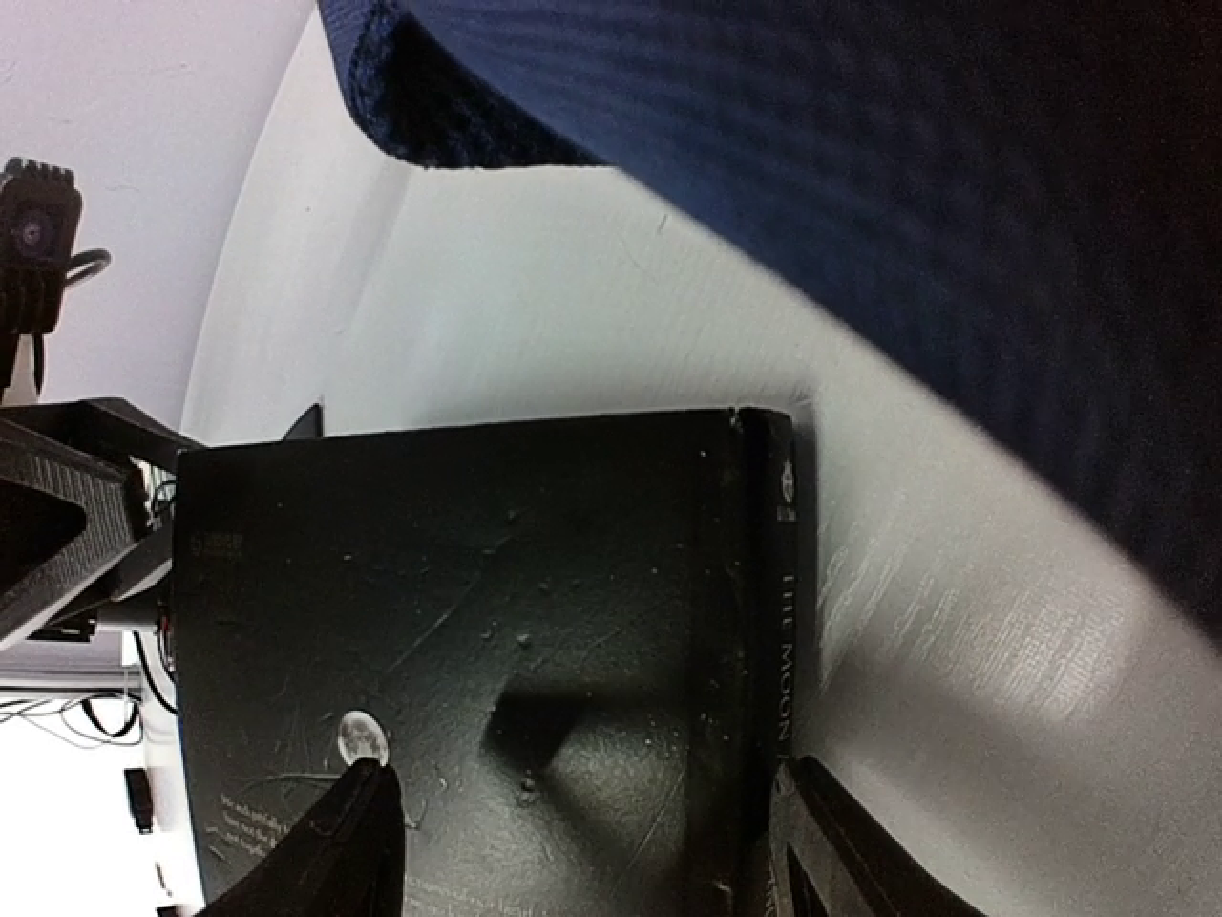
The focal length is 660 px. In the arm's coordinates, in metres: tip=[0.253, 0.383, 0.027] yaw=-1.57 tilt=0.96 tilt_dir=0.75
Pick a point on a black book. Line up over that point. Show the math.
Black book: pixel (497, 612)
Where the gripper would land: (630, 782)
Gap right in the picture ≈ -0.023 m
Gap up in the picture ≈ 0.027 m
Picture right, in the arm's axes = (cos(yaw), sin(yaw)) = (cos(-1.57), sin(-1.57)) = (0.001, -1.000)
Picture up, in the arm's axes = (-sin(yaw), cos(yaw)) = (1.000, 0.001)
Move = gap right · picture right + gap up · picture up = -0.023 · (0.001, -1.000) + 0.027 · (1.000, 0.001) = (0.027, 0.023) m
Goal = tip + move = (0.253, 0.383) + (0.027, 0.023) = (0.280, 0.406) m
Distance to move = √(0.027² + 0.023²) = 0.035 m
Already lined up (within 0.02 m)? 0.035 ≥ 0.02, so no
